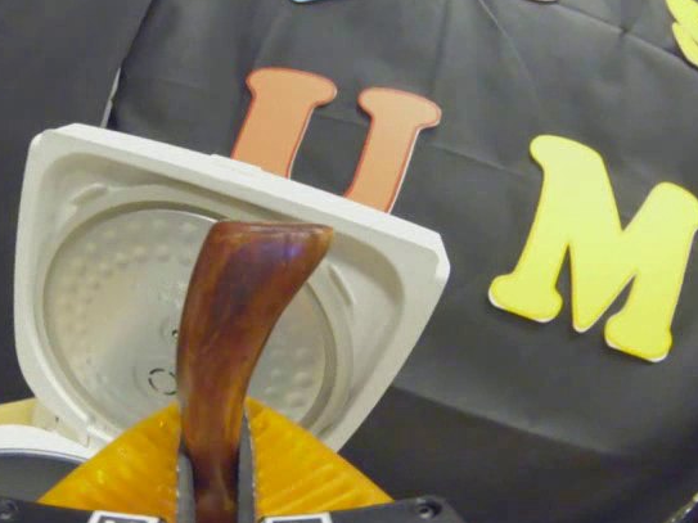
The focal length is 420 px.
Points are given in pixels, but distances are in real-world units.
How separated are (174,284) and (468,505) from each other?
65.8 centimetres

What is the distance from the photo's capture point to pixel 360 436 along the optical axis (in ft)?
1.919

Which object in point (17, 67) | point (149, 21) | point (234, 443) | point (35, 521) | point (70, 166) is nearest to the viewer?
point (35, 521)

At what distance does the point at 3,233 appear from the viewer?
517 millimetres

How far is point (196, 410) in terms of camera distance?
0.311 ft

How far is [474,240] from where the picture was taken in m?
0.584

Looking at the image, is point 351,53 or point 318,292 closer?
point 318,292

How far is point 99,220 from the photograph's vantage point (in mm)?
157

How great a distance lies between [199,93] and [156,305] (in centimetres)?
59.3

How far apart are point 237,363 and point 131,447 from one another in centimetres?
4.6

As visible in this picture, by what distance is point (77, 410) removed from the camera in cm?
19.5

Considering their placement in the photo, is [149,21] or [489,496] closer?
[489,496]

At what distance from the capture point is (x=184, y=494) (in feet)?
0.258

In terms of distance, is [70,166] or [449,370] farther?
[449,370]

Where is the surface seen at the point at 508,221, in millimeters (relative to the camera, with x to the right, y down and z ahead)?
(241, -61, 579)

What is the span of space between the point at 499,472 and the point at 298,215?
624 mm

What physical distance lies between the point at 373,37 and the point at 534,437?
0.759 meters

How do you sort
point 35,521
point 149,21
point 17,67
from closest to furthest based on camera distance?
point 35,521, point 17,67, point 149,21

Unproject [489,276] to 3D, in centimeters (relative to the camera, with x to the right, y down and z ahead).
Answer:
(20.8, 2.6, 58.0)

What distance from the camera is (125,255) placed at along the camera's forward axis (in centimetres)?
16.7

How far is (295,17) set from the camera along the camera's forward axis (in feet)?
2.026

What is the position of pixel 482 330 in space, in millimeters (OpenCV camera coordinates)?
(201, 112, 576)

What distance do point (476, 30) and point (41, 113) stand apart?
0.765 m
